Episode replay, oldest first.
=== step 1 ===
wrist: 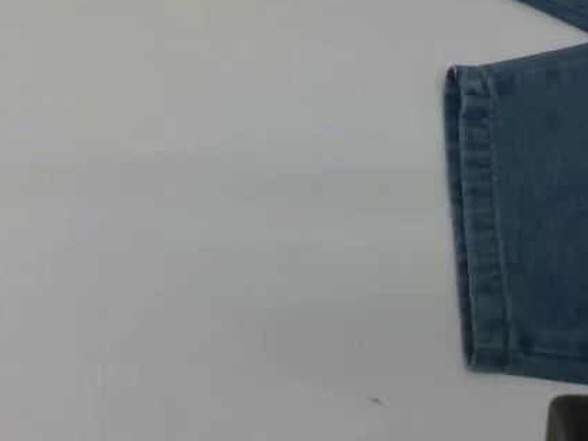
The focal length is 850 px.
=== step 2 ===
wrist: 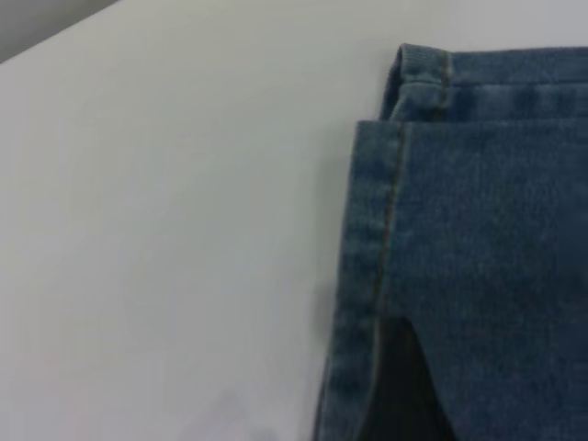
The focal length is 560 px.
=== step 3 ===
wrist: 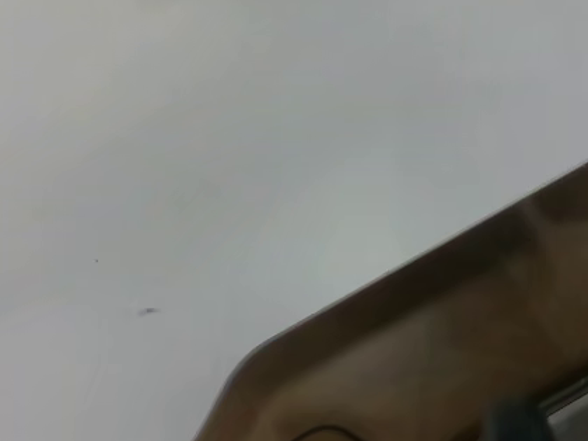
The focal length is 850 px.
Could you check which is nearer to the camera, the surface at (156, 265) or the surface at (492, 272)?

surface at (156, 265)

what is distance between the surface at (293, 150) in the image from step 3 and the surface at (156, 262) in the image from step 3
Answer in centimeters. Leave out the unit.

8.0

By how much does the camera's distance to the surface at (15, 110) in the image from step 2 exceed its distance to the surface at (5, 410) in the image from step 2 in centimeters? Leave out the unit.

6.5

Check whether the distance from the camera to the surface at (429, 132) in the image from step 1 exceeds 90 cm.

No

